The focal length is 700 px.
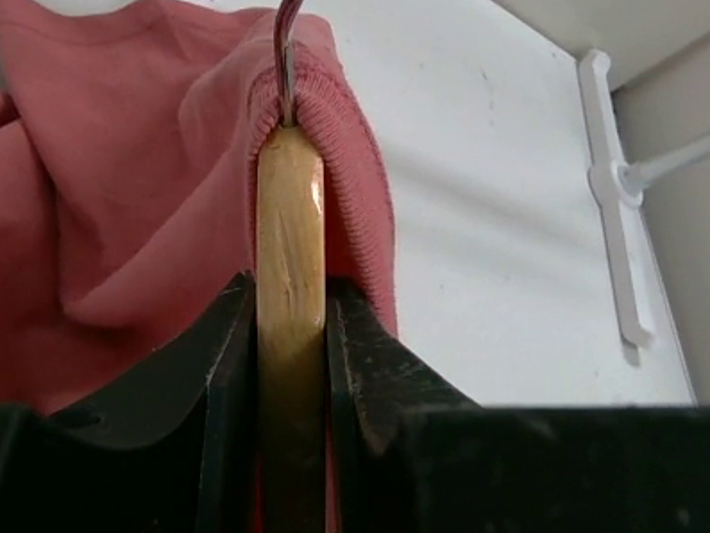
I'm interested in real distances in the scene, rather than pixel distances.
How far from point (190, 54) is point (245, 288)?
0.821 ft

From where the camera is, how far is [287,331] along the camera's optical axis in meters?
0.113

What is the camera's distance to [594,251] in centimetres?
68.4

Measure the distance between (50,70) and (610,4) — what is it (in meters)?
0.642

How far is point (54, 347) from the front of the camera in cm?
27.3

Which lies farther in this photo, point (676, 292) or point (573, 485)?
point (676, 292)

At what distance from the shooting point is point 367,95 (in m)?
0.511

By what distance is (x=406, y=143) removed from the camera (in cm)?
52.5

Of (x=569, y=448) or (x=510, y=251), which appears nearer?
(x=569, y=448)

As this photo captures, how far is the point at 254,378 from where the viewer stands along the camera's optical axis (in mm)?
111

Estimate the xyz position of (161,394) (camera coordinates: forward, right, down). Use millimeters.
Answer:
(84, -23, 15)

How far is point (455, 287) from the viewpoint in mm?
510

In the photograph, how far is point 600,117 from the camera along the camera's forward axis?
77.1 centimetres

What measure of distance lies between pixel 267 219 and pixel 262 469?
4.0 centimetres

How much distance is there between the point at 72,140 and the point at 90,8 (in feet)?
0.358

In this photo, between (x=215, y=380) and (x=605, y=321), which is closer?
(x=215, y=380)

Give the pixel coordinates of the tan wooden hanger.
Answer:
[290,238]

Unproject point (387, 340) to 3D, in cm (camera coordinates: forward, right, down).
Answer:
(10.5, 0.5, 1.1)
